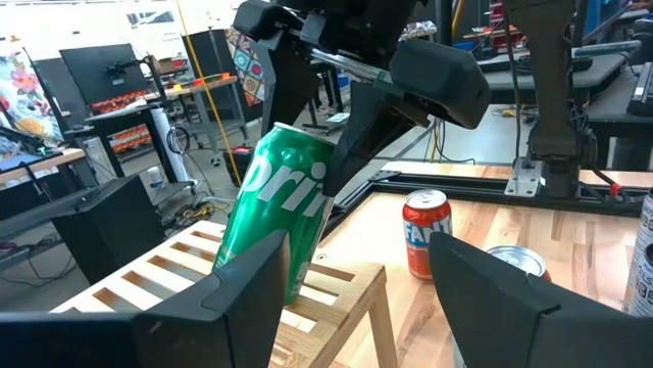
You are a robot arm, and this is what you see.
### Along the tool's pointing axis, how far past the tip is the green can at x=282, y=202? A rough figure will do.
Still 9cm.

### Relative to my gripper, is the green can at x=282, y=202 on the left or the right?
Left, as far as I can tell.

